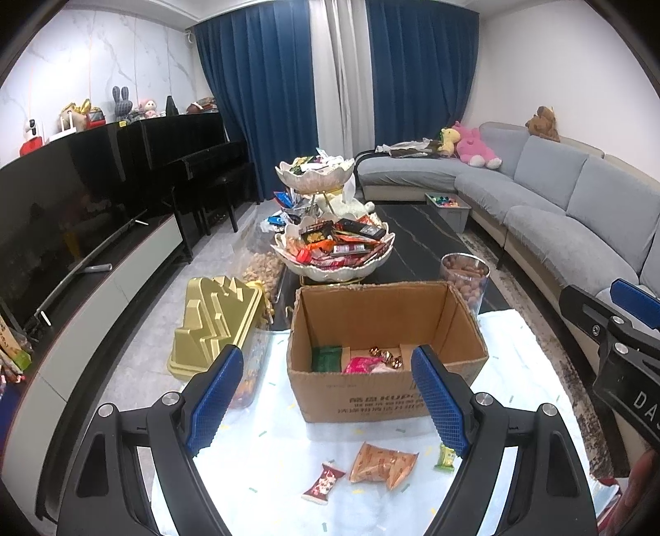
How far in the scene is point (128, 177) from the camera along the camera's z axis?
1197 millimetres

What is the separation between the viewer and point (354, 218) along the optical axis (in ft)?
2.23

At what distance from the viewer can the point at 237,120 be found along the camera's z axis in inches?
83.79

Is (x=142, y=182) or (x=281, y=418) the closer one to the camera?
(x=281, y=418)

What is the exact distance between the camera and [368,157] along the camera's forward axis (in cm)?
195.6

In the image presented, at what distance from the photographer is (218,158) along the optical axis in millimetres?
1716

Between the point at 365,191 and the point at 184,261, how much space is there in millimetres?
1436

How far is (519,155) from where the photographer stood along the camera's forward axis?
144.5 centimetres

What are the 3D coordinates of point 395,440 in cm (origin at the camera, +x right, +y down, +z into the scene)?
(9.9, 23.0, 30.4)

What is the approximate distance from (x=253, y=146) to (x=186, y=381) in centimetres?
254.3

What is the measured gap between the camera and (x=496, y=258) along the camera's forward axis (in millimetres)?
1338

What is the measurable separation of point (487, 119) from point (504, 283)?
2168 millimetres

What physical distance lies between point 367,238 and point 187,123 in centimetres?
203.4

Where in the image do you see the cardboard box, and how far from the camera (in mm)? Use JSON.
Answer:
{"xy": [383, 396], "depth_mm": 275}

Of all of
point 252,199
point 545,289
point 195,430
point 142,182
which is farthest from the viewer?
point 252,199

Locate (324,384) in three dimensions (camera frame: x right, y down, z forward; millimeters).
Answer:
(-2, 112, 258)

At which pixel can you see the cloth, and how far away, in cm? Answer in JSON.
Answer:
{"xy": [264, 466], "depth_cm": 28.2}

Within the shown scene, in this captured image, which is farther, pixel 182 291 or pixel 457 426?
pixel 182 291

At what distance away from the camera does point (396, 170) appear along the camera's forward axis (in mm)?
1696
